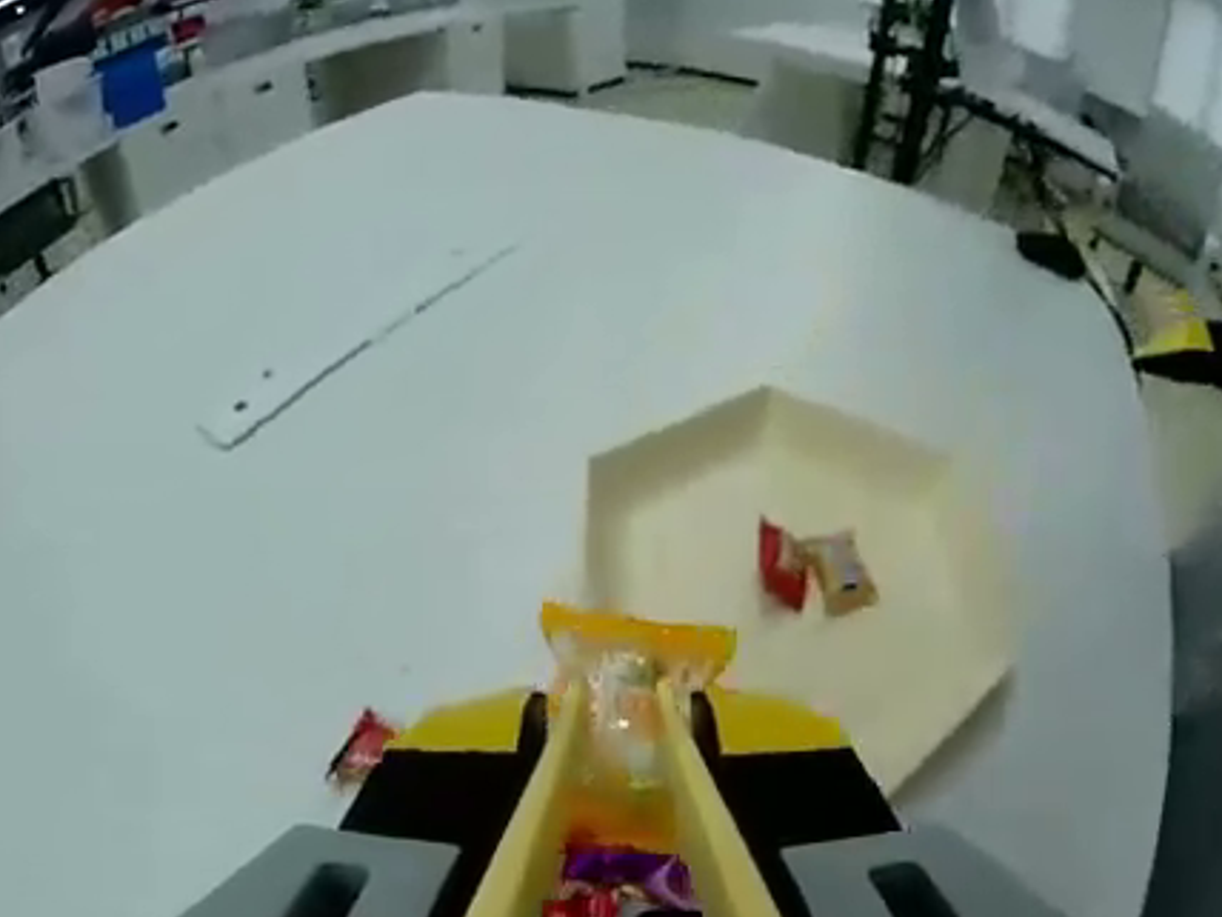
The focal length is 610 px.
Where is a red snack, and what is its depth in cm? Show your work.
Location: (778, 555)
Edge pixels: (783, 529), (783, 604)
Size in the image = 604 - 529 = 75 px
Physical size ≈ 3.4 cm
Distance = focal length * physical size / size in the image = 610 * 3.4 / 75 = 27.7 cm
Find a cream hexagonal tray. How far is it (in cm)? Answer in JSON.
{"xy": [897, 669], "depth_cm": 23.7}
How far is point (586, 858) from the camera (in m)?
0.172
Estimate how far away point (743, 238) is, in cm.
53.3
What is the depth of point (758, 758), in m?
0.077
